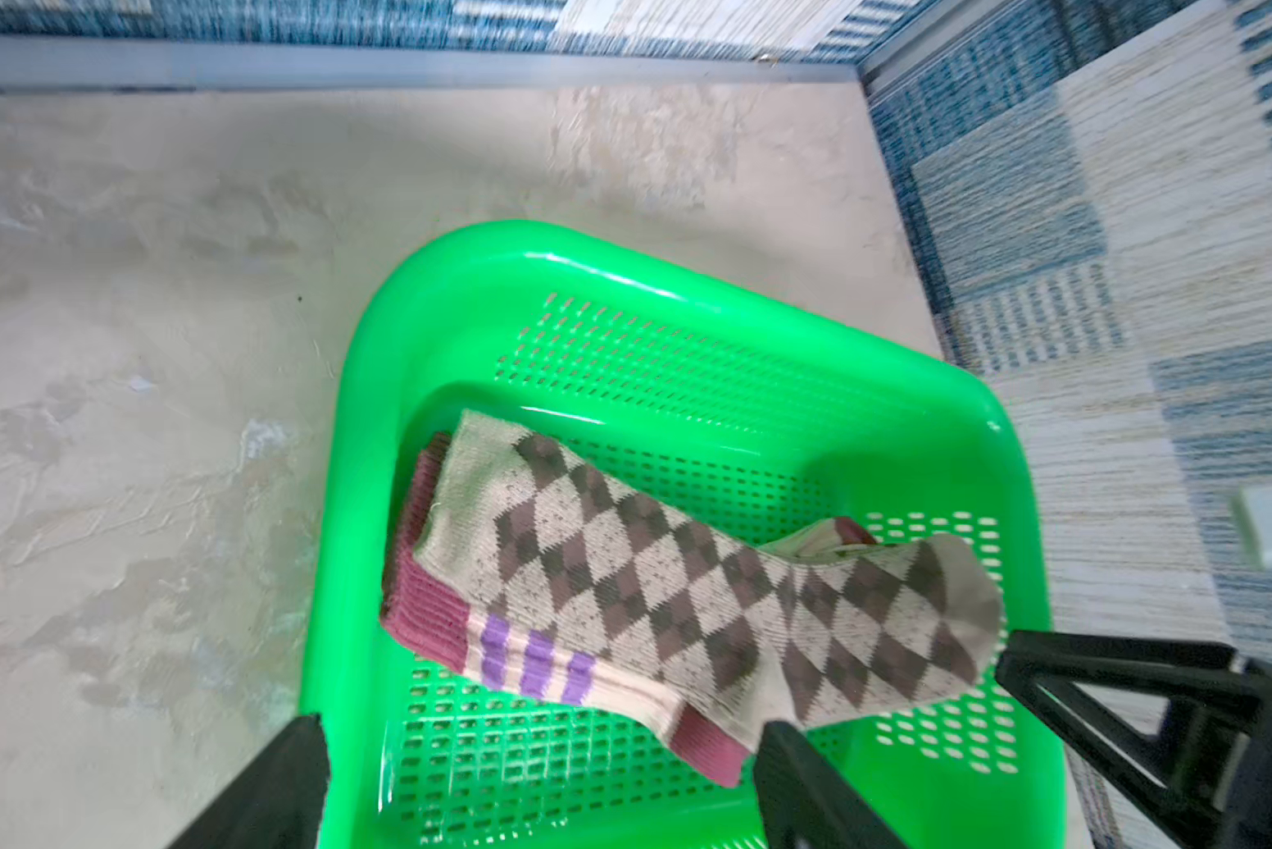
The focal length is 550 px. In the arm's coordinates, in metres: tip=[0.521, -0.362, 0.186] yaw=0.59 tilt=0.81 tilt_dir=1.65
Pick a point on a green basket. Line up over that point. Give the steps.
Green basket: at (341, 554)
Where the gripper would land: (413, 658)
Offset right in the image ≈ -0.032 m
Offset up in the image ≈ 0.032 m
Image right, in the arm's axes = (cos(yaw), sin(yaw)) = (cos(0.59), sin(0.59)) = (0.831, 0.556)
Image up, in the arm's axes = (-sin(yaw), cos(yaw)) = (-0.556, 0.831)
Move = offset right × image right + offset up × image up = -0.032 × (0.831, 0.556) + 0.032 × (-0.556, 0.831) = (-0.044, 0.009) m
Target = tip + move = (0.521, -0.362) + (-0.044, 0.009) = (0.477, -0.353) m
Distance to move = √((-0.044)² + 0.009²) = 0.045 m
Lined up before the move (within 0.02 m)? 0.045 ≥ 0.02, so no
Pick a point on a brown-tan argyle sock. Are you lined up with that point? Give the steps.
Brown-tan argyle sock: at (690, 580)
Where the gripper would land: (413, 658)
Offset right in the image ≈ 0.123 m
Offset up in the image ≈ 0.024 m
Image right, in the arm's axes = (cos(yaw), sin(yaw)) = (cos(0.59), sin(0.59)) = (0.831, 0.556)
Image up, in the arm's axes = (-sin(yaw), cos(yaw)) = (-0.556, 0.831)
Move = offset right × image right + offset up × image up = 0.123 × (0.831, 0.556) + 0.024 × (-0.556, 0.831) = (0.089, 0.088) m
Target = tip + move = (0.521, -0.362) + (0.089, 0.088) = (0.610, -0.274) m
Distance to move = √(0.089² + 0.088²) = 0.125 m
Lined up (within 0.02 m)? 0.125 ≥ 0.02, so no
